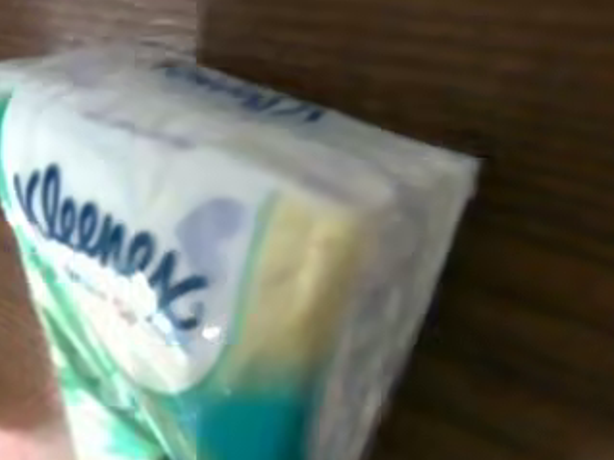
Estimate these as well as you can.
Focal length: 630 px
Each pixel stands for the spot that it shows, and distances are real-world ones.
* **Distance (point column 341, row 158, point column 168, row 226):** 1.9 centimeters
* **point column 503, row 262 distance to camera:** 7.4 centimeters
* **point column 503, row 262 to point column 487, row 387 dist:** 1.7 centimeters
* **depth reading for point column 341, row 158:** 6.4 centimeters
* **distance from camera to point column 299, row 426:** 6.3 centimeters
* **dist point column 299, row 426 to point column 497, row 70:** 4.2 centimeters
